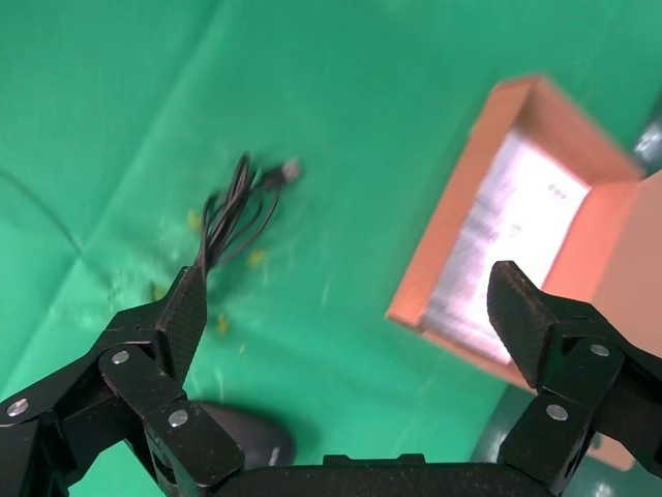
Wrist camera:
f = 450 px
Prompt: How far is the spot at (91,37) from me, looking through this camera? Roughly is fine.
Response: Its depth is about 0.28 metres.

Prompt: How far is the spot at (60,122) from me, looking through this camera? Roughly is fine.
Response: Its depth is about 0.28 metres.

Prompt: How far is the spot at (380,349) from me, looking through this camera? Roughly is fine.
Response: Its depth is about 0.41 metres.

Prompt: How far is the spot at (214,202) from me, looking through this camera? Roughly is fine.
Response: Its depth is about 0.33 metres.

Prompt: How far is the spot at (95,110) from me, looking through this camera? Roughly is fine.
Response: Its depth is about 0.29 metres.

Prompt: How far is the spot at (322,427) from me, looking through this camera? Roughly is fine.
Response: Its depth is about 0.40 metres.

